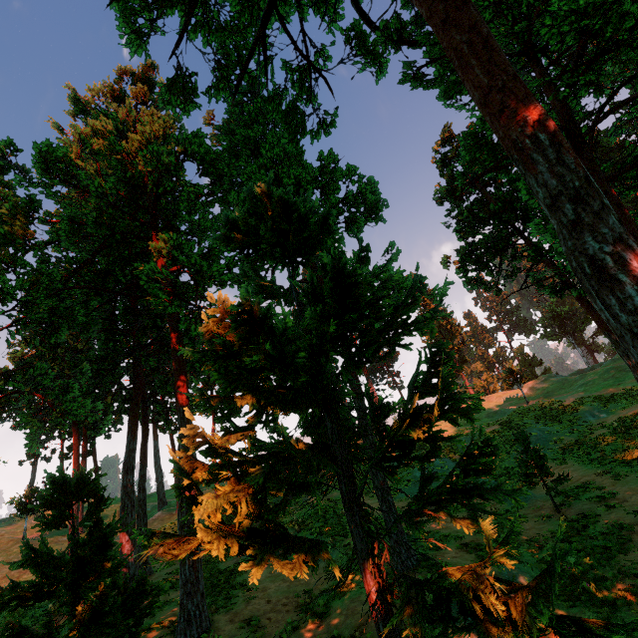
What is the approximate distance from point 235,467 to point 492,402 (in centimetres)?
5113

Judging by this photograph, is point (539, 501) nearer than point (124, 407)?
Yes

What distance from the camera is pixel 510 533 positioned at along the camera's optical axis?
4406 millimetres

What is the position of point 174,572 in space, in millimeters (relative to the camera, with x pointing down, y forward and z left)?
(14999, 18859, 8516)

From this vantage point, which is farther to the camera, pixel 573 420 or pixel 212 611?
pixel 573 420

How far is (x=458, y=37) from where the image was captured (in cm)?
553

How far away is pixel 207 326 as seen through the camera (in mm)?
5324

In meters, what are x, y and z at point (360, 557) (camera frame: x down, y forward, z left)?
(3.96, 5.30, -0.69)

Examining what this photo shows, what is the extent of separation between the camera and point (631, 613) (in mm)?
7812

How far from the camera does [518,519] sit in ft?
14.6

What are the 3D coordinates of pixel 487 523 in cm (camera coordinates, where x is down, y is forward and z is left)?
(220, 343, -181)

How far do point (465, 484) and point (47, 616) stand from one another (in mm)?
9112

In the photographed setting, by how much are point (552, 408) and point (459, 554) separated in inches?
893

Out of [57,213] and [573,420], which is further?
[573,420]

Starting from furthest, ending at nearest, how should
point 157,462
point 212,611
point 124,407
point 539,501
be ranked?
point 157,462
point 124,407
point 539,501
point 212,611

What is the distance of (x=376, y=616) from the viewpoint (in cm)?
499

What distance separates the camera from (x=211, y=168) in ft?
48.7

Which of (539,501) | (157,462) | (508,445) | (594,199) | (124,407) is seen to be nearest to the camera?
(594,199)

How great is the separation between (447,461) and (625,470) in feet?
35.7

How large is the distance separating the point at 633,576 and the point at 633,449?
470 inches

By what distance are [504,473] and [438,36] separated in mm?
23490

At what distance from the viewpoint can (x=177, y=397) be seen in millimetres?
13812

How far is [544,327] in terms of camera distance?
52.0m
